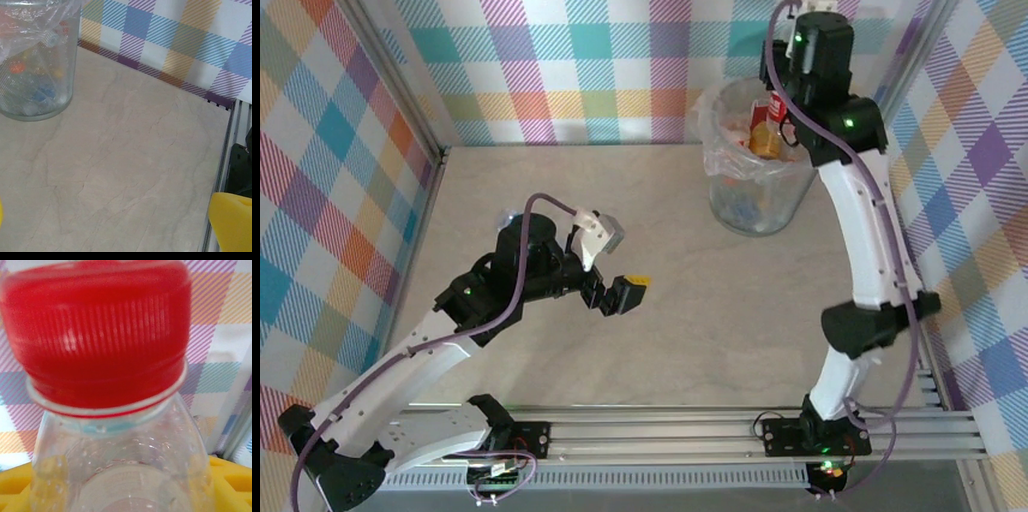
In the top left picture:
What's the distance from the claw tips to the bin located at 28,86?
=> Measured from the fingertips, the bin located at 28,86 is 394 mm away.
